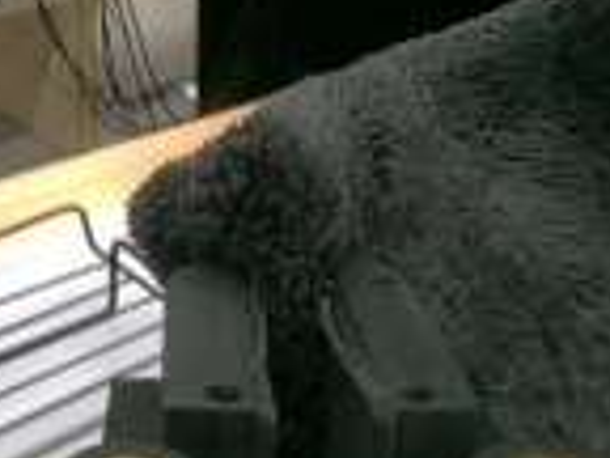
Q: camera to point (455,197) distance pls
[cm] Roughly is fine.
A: About 15 cm
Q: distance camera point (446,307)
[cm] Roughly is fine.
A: About 14 cm
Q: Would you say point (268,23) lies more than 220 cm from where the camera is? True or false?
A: False
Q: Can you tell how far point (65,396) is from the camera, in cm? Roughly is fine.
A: About 40 cm
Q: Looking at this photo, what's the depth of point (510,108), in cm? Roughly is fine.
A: About 17 cm
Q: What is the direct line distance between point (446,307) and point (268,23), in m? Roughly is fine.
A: About 1.42 m
